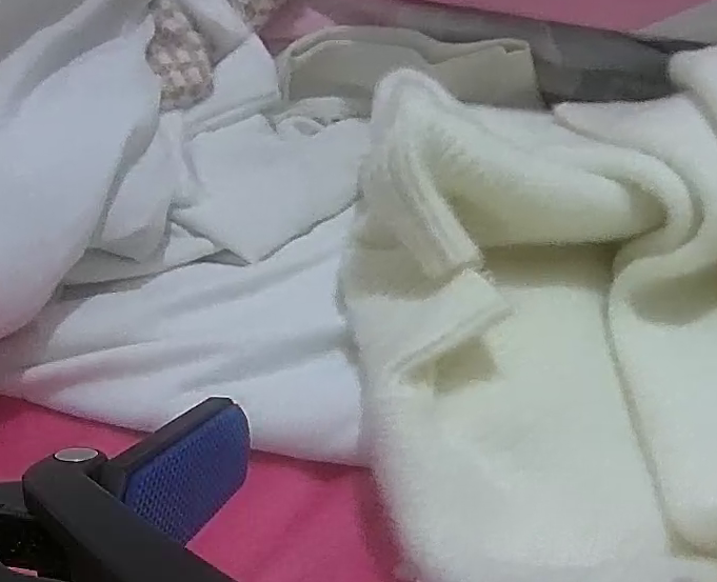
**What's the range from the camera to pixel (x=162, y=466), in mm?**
About 118 mm from the camera.

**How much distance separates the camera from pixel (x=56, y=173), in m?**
Its depth is about 0.28 m.

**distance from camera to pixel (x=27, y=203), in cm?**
About 27 cm from the camera.

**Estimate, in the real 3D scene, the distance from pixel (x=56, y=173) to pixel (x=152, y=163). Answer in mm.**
I get 50 mm.

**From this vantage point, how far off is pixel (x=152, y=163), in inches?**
Somewhere near 13 in.

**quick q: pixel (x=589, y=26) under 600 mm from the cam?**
yep

